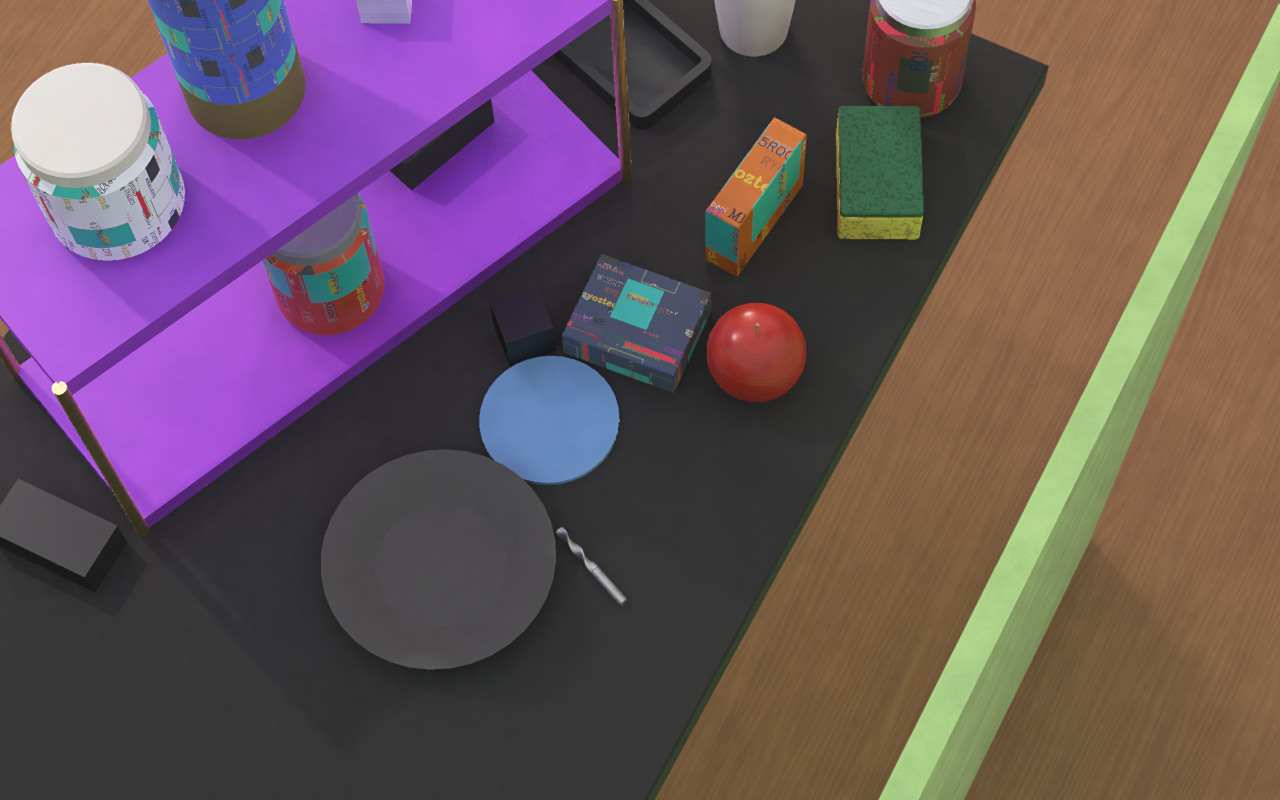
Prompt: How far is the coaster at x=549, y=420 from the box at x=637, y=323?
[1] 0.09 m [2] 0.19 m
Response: [1]

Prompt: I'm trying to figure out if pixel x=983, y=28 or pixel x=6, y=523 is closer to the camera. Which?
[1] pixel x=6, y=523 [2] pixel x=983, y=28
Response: [1]

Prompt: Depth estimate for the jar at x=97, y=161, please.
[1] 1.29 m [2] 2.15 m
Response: [1]

